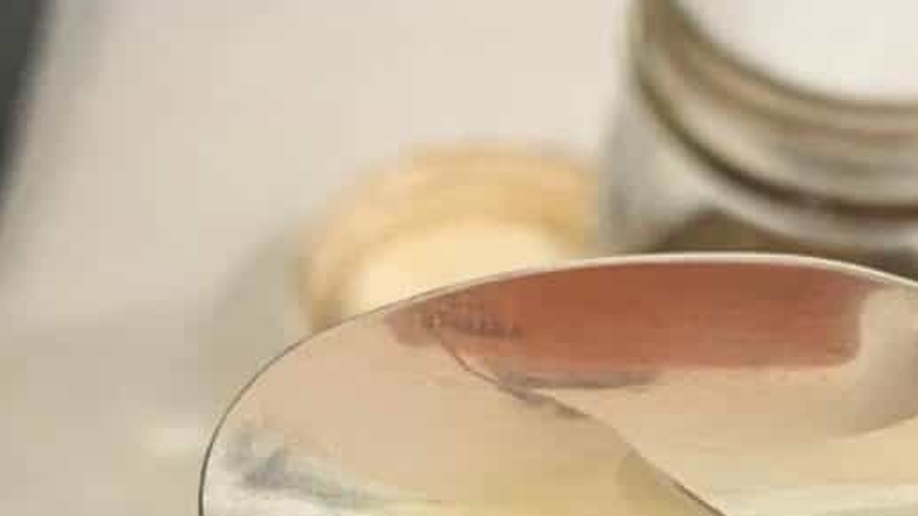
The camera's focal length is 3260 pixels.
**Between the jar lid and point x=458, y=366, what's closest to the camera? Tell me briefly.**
It looks like point x=458, y=366 is nearer.

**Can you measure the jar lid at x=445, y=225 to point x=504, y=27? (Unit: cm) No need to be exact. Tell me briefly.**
My estimate is 6 centimetres.

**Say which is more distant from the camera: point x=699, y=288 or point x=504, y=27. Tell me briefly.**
Point x=504, y=27 sits farther back.

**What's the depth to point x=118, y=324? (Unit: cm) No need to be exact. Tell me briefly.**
Close to 42 centimetres.

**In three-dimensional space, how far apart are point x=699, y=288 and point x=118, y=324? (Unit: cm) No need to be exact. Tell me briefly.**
Around 17 centimetres, point to point.

